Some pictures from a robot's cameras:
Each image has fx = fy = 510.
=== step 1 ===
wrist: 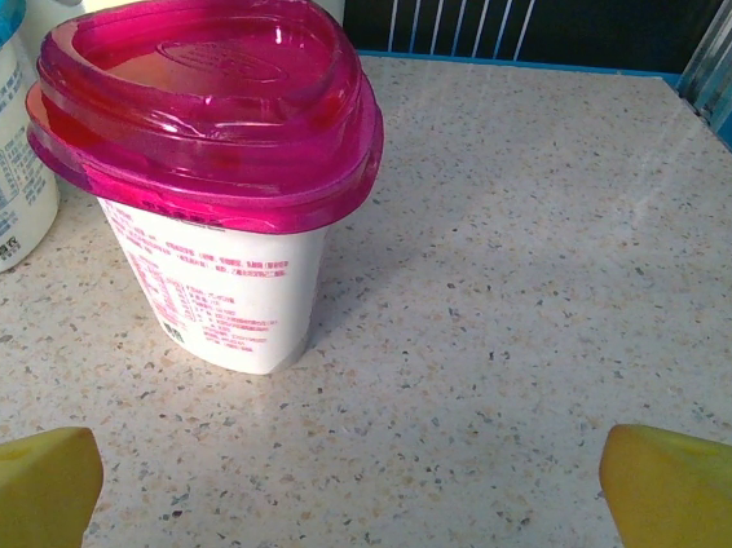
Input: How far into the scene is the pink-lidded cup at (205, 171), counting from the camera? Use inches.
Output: 4.4 in
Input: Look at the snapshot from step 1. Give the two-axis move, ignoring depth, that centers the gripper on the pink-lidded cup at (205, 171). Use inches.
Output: 1.3 in to the left, then 1.6 in up
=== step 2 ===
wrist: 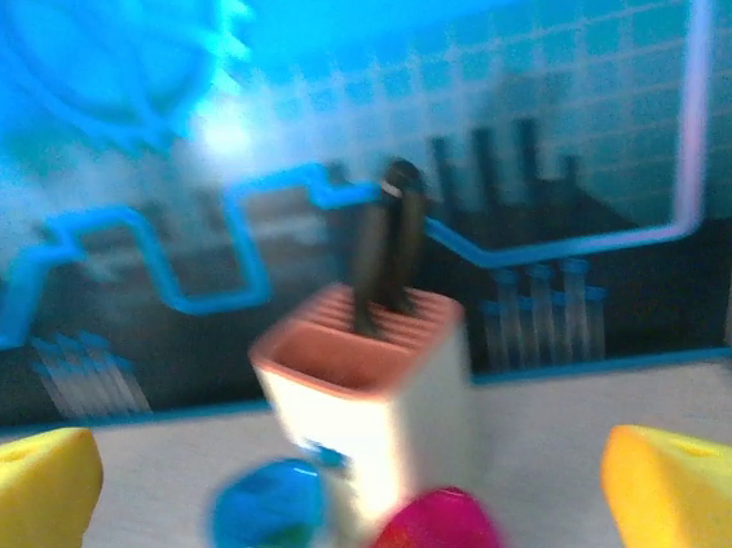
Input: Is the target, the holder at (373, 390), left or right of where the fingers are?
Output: right
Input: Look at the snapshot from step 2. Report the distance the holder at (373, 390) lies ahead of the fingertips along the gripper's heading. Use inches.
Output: 7.6 in
